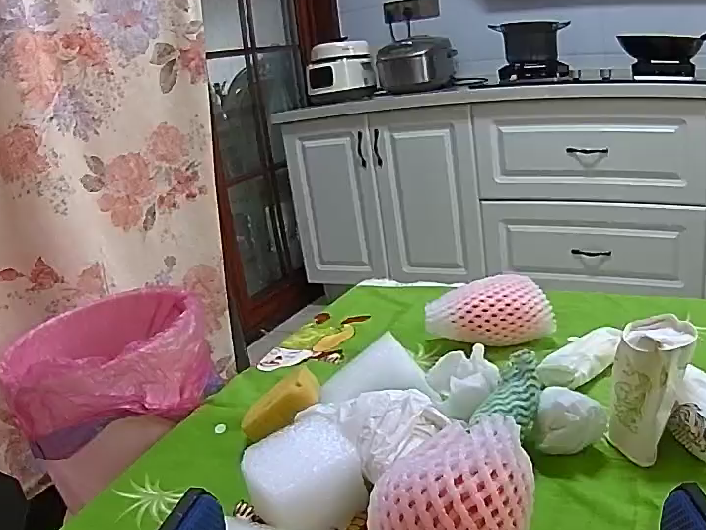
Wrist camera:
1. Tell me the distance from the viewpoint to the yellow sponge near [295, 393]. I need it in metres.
0.454 m
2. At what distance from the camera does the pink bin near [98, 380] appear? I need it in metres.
0.463 m
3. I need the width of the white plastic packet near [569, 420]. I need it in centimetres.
4.8 cm
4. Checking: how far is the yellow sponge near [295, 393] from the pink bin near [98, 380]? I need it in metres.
0.185 m
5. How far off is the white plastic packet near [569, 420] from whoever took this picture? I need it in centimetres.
39.8 cm
